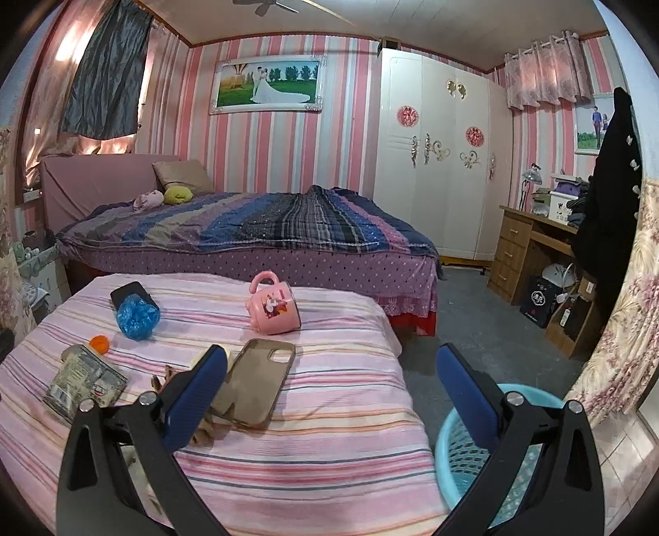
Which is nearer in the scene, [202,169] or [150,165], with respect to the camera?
[150,165]

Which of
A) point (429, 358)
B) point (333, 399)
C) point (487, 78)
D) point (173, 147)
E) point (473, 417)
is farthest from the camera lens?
point (173, 147)

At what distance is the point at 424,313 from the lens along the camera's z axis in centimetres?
97.7

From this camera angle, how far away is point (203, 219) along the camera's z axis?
1098 millimetres

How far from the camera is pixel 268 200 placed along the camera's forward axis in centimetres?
186.1

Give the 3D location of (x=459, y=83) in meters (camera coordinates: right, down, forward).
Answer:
(1.330, -1.920, 1.821)

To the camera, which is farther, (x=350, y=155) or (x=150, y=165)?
(x=350, y=155)

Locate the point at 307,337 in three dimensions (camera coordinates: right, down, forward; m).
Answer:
(-0.036, 0.104, 0.384)

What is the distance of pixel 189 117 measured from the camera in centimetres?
234.4

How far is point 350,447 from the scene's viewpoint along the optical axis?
21.1 cm

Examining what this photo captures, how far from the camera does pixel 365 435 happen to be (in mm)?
227

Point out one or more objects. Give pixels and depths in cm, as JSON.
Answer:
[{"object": "phone case", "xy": [258, 382], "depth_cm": 28.9}]

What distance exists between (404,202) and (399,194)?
0.091 m

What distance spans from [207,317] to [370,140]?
9.089 feet

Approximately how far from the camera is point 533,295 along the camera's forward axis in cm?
142.8

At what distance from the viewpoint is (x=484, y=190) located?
220.6 cm

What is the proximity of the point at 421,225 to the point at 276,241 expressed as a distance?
5.918ft

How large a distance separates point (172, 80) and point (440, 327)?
11.965ft
